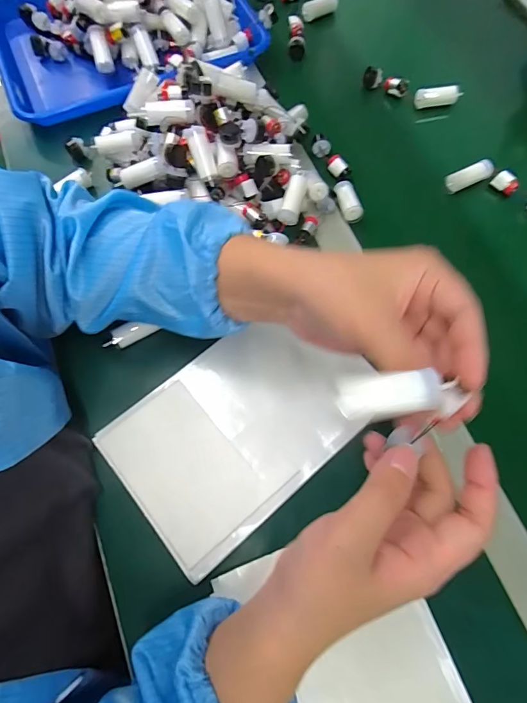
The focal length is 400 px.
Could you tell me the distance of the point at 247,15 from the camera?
1.745 feet

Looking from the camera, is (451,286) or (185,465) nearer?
(451,286)

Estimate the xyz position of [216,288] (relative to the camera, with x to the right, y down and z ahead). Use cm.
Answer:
(-3.4, -4.5, 28.3)

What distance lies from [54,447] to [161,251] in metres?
0.167

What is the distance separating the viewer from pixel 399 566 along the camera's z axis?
211 mm

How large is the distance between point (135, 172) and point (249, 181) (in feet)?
0.405

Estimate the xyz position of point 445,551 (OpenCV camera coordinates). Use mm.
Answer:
(98, 108, 214)

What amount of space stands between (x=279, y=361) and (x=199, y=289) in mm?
134

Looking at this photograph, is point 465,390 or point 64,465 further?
point 64,465

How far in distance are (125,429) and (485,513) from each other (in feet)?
0.929

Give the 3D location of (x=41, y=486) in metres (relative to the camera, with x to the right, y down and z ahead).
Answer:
(-0.152, 0.093, 0.272)

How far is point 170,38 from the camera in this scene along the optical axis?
0.514 meters

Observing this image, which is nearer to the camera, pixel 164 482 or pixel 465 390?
pixel 465 390

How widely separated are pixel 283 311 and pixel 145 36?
1.563 feet

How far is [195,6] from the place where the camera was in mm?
504

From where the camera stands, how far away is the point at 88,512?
326 millimetres

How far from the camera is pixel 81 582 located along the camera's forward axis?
0.303 m

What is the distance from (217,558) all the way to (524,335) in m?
0.715

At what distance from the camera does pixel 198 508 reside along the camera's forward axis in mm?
337

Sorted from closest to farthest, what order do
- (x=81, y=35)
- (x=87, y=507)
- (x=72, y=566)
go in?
(x=72, y=566), (x=87, y=507), (x=81, y=35)

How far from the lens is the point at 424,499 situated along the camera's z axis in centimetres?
24.5

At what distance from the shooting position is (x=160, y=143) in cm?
41.5

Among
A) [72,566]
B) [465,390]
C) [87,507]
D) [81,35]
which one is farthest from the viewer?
[81,35]
